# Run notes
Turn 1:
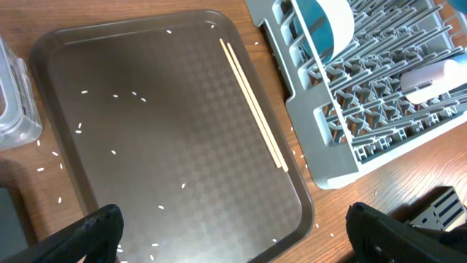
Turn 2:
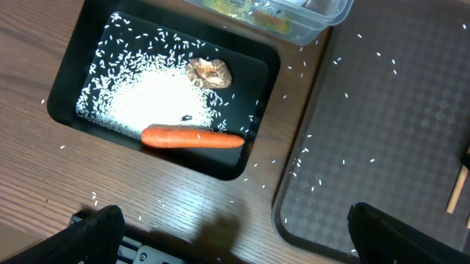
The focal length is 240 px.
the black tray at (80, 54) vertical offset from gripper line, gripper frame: Up 2.4 cm.
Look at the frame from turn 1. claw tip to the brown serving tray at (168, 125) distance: 27.2 cm.
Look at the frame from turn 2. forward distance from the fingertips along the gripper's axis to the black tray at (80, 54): 27.7 cm.
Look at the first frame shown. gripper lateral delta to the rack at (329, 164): Right 14.7 cm.
